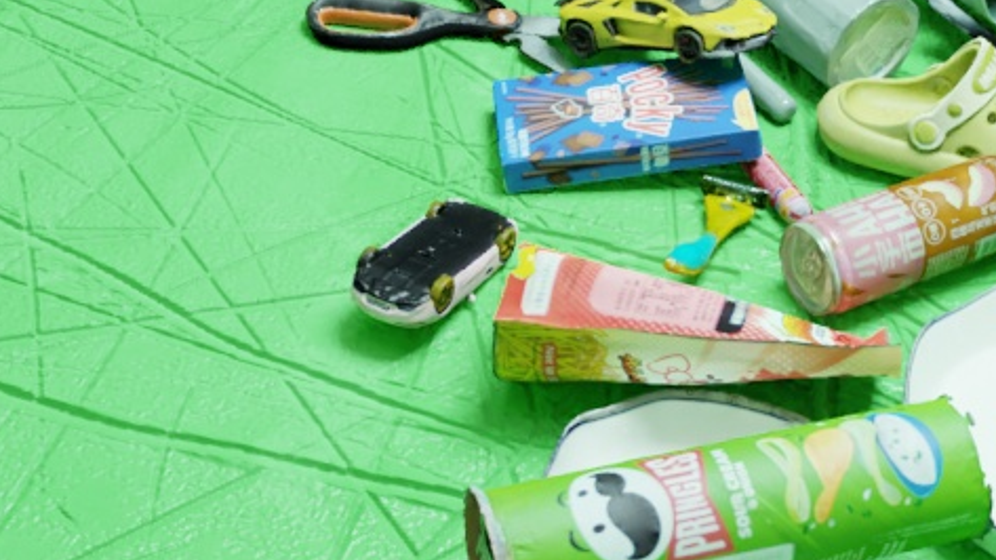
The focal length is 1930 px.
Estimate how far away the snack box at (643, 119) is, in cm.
118.2
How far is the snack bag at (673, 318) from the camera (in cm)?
101.3
